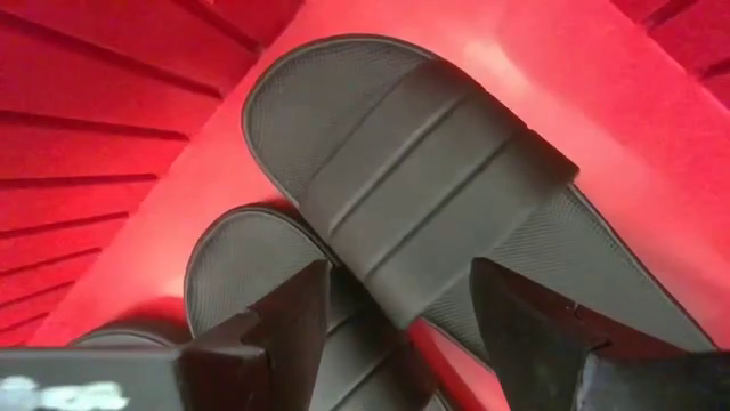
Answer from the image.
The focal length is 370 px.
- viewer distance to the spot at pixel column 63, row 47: 11.7 cm
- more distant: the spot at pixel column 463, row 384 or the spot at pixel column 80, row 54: The spot at pixel column 463, row 384
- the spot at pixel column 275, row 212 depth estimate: 18.3 cm
